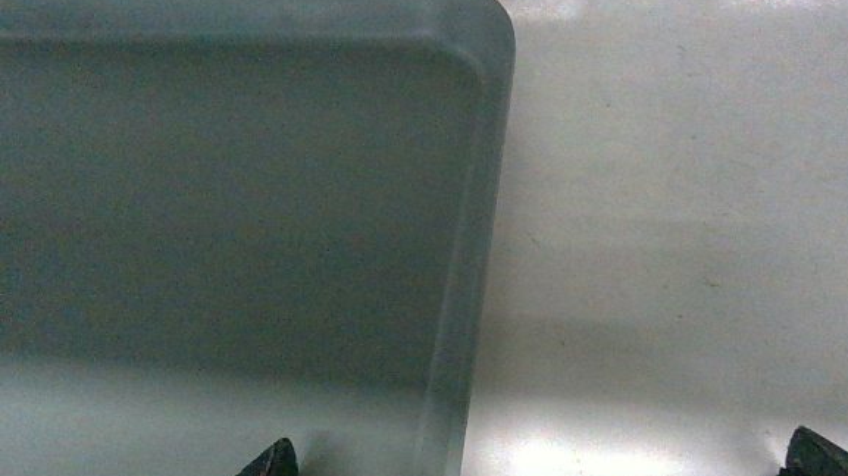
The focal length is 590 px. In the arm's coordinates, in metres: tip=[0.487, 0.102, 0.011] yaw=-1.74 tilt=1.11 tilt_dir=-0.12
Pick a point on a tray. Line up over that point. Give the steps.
Tray: at (341, 207)
Going straight down, the gripper lands at: (530, 468)
Offset right in the picture ≈ -0.042 m
Offset up in the picture ≈ 0.062 m
Picture right, in the arm's axes = (cos(yaw), sin(yaw)) = (cos(-1.74), sin(-1.74)) = (-0.168, -0.986)
Picture up, in the arm's axes = (-sin(yaw), cos(yaw)) = (0.986, -0.168)
Move = offset right * picture right + offset up * picture up = -0.042 * (-0.168, -0.986) + 0.062 * (0.986, -0.168) = (0.068, 0.031) m
New position = tip + move = (0.487, 0.102) + (0.068, 0.031) = (0.555, 0.133) m
Length of the move = sqrt(0.068^2 + 0.031^2) = 0.075 m
Lined up to begin with (within 0.02 m)? 0.075 >= 0.02, so no
